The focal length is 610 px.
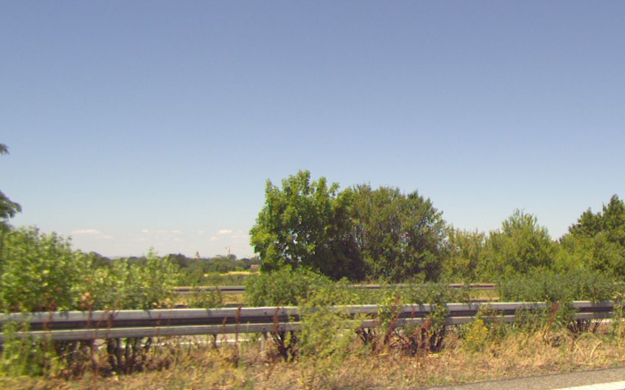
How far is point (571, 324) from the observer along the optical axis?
32.2ft

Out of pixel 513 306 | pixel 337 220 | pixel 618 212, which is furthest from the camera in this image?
pixel 618 212

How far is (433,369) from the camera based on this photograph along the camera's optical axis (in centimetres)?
709

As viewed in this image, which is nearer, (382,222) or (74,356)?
(74,356)

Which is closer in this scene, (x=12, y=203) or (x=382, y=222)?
(x=12, y=203)

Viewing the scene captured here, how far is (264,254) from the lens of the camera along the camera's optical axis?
33.5 meters

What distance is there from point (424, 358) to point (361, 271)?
26576mm

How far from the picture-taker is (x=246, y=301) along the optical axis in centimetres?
835

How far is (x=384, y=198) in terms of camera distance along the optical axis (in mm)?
36110

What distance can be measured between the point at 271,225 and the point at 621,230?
86.7 feet

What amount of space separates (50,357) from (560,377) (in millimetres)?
5486

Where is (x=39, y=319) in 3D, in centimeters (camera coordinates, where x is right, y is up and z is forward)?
(-276, -126, 684)

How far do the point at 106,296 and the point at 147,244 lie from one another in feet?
3.43

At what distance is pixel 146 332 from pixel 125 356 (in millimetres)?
346

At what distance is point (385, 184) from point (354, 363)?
100.0 feet

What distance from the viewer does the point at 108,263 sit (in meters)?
7.80

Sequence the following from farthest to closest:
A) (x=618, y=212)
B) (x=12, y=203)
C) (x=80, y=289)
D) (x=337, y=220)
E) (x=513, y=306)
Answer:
(x=618, y=212) > (x=337, y=220) > (x=12, y=203) > (x=513, y=306) > (x=80, y=289)

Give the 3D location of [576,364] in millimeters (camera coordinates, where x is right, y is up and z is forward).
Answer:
(3453, -2143, 7449)

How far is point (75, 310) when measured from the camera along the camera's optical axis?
6965 mm

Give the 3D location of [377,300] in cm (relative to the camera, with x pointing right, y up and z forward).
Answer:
(87, -137, 813)

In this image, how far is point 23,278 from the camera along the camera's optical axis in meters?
7.00

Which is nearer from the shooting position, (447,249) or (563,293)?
(563,293)

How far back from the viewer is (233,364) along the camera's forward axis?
696 centimetres
